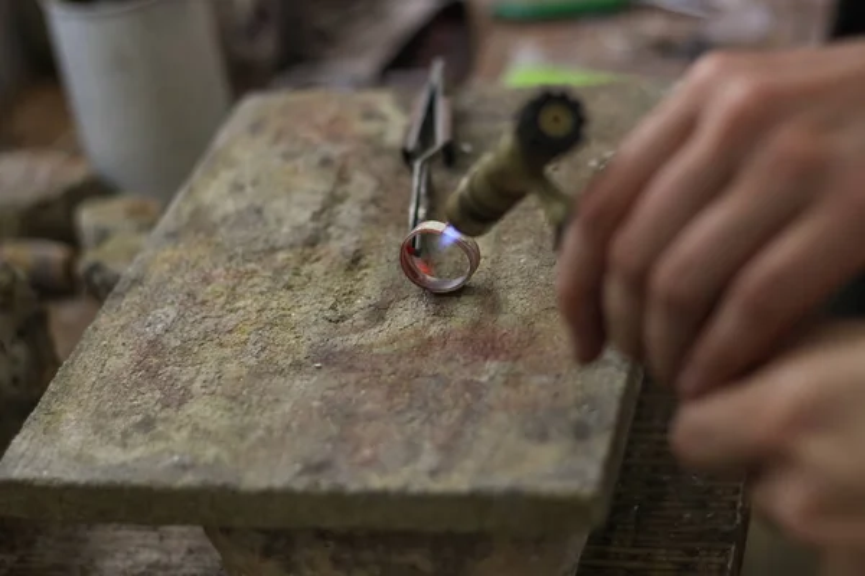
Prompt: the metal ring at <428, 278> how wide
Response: 2.2 cm.

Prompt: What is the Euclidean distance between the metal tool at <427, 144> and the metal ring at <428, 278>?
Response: 9.2 cm.

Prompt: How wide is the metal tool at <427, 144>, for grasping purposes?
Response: 1.6 cm.

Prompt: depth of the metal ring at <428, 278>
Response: 48.0 cm.

